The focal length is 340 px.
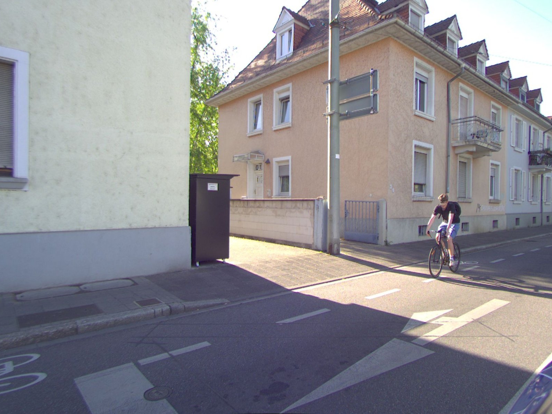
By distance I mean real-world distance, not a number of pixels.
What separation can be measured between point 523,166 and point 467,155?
8473 millimetres

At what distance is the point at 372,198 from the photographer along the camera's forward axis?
12670 millimetres

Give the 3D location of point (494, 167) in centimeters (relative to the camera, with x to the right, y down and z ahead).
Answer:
(1231, -215, 1933)

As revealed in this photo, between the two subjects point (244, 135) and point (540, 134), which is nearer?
point (244, 135)

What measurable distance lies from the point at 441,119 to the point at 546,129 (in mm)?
16732

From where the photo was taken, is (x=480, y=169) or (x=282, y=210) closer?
(x=282, y=210)

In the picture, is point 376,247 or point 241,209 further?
point 241,209

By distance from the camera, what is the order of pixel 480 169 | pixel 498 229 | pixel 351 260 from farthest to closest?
pixel 498 229 > pixel 480 169 > pixel 351 260

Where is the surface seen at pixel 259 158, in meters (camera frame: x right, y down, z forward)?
(-0.87, -2.43, 17.97)

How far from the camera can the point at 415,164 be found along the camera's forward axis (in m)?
13.6

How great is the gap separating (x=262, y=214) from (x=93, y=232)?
669cm

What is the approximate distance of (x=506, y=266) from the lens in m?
8.61

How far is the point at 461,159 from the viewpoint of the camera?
16159 millimetres

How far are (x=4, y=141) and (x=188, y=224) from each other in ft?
11.0

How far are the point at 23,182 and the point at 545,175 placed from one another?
31.6m

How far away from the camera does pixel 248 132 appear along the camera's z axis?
1837cm

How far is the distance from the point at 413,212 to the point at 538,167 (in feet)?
54.1

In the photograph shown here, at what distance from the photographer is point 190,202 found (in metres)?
7.64

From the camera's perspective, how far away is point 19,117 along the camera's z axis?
533cm

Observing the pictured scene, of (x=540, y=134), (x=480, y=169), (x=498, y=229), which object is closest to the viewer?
(x=480, y=169)

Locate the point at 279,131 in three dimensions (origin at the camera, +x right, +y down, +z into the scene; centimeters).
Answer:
(16, -352, 1658)

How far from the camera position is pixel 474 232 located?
661 inches

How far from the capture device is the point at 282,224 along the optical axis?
11.3 m
